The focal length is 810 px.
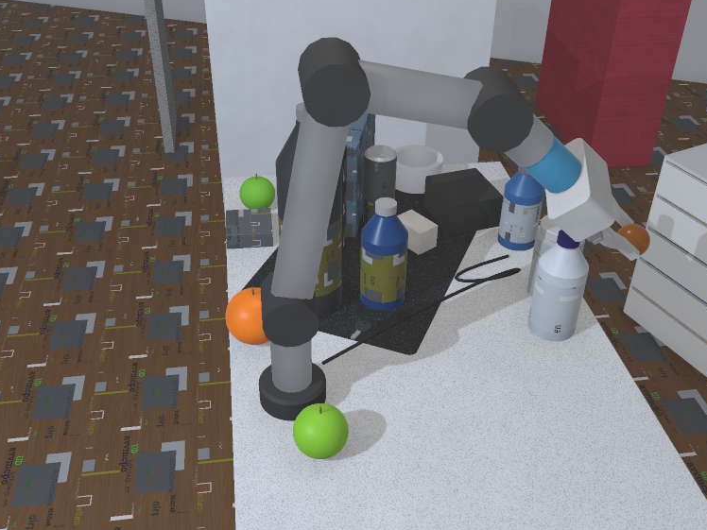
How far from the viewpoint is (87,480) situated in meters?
1.836

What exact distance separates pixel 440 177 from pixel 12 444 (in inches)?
48.79

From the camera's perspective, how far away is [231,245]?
1.307m

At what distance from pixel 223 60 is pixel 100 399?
967 millimetres

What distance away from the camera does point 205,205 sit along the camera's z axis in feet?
9.231

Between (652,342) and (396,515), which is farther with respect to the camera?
(652,342)

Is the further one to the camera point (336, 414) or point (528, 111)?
point (336, 414)

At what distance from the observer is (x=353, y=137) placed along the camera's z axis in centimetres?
127.3

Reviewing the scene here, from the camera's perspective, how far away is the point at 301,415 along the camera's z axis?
0.940 m

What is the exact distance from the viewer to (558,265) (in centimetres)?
107.4

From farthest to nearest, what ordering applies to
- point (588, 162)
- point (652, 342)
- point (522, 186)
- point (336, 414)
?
point (652, 342) → point (522, 186) → point (336, 414) → point (588, 162)

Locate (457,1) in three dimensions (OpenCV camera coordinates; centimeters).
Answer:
(19.9, -50.4, 154.5)

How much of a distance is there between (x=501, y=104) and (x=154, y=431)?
1441 millimetres

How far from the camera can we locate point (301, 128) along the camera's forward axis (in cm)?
81.3

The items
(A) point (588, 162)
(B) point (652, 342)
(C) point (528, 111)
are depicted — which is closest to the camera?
(C) point (528, 111)

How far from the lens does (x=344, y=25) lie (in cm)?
153.9

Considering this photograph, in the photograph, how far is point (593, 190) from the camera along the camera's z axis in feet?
2.809

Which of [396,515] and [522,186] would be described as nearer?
[396,515]

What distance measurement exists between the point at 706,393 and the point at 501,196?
1.099 meters

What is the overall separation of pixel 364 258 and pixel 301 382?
23.6 centimetres

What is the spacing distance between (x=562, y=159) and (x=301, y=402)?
42.2cm

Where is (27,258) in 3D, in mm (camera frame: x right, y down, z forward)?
(-1023, -21, 2542)

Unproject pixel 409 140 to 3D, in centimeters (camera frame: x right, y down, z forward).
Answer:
(11.9, -26.3, 170.3)
